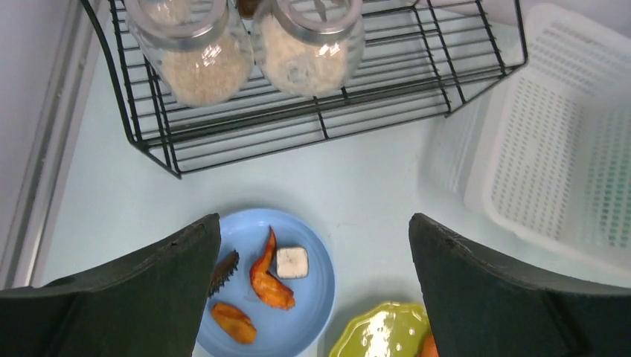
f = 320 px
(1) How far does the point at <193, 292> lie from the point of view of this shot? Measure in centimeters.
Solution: 11.5
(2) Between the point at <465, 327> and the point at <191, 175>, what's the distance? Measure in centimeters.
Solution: 41.5
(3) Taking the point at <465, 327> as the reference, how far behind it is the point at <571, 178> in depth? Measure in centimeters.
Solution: 45.1
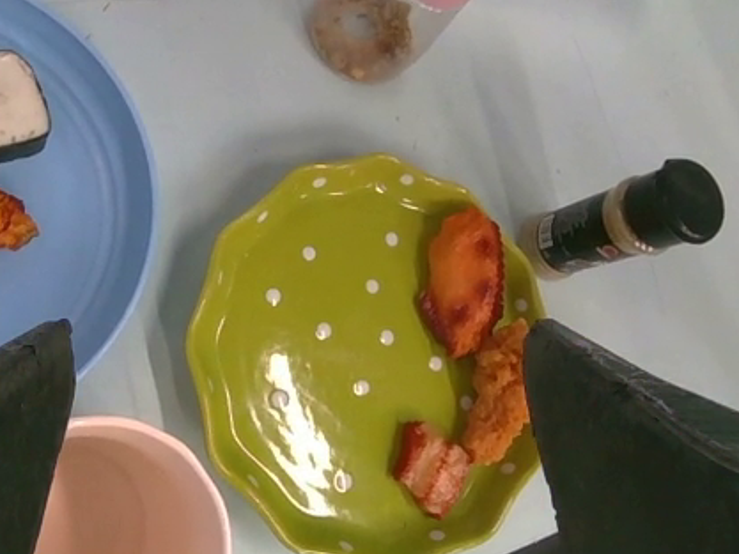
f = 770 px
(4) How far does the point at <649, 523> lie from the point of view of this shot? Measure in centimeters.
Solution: 9.9
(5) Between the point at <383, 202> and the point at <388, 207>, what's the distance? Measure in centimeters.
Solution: 0.4
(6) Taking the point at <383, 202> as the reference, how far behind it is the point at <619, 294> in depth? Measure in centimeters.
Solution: 8.1
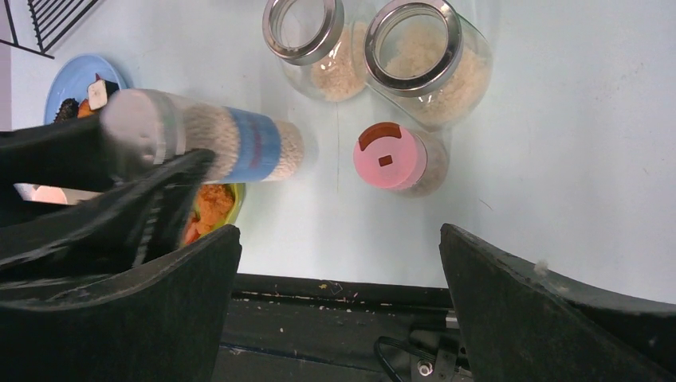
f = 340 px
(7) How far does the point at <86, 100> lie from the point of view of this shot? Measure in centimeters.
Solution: 51.4
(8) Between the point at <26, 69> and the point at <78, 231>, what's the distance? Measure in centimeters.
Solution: 69.3
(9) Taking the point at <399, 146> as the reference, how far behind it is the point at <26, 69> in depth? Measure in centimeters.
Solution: 38.3
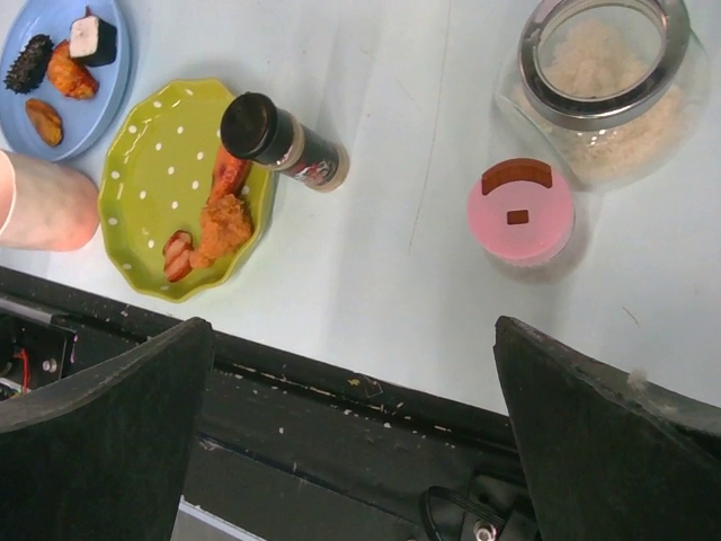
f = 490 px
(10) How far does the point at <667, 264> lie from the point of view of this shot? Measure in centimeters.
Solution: 28.7
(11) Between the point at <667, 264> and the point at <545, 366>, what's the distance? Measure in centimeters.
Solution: 22.6
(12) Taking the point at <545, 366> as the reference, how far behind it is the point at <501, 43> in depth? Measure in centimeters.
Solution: 22.5
